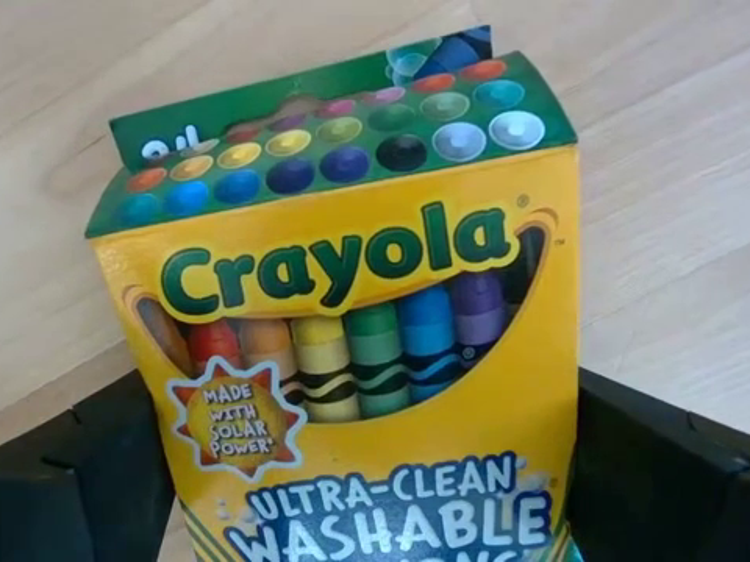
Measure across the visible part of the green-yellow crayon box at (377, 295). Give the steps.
True size ≈ 6.8 cm
Edge pixels: (110, 295), (577, 295)
Size in the image = 577 − 110 = 467 px
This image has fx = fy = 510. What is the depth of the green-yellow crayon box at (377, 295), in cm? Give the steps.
Distance = focal length × true size ÷ size in the image = 510 × 6.8 ÷ 467 = 7.4 cm
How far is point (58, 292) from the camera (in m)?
0.10
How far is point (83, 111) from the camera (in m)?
0.09
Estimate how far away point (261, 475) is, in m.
0.08
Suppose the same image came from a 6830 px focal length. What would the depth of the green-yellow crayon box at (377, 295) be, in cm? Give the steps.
Distance = focal length × true size ÷ size in the image = 6830 × 6.8 ÷ 467 = 99.5 cm
